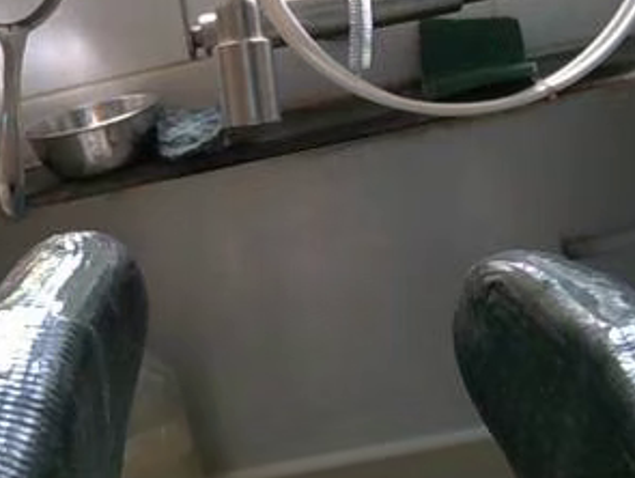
[request] What's the depth to the spot at 521,332? Roughly is fine.
[reply] approx. 0.09 m
[request] How far into the scene is the spot at 399,222, counting from the camera? Roughly is fine.
[reply] approx. 0.53 m
[request] At what distance from the camera does the spot at 121,214 appear? Roughly is fine.
[reply] approx. 0.52 m
[request] Range to the spot at 216,308? Roughly is fine.
[reply] approx. 0.54 m
[request] Between the spot at 463,352 and the spot at 599,375, which is further from where the shot was taken?
[reply] the spot at 463,352
[request] Next, the distance between the spot at 463,352 and the spot at 121,214. Roughly is fine.
[reply] approx. 0.43 m
[request] Need depth of the spot at 549,166 from the camera. Roughly is fine.
[reply] approx. 0.52 m
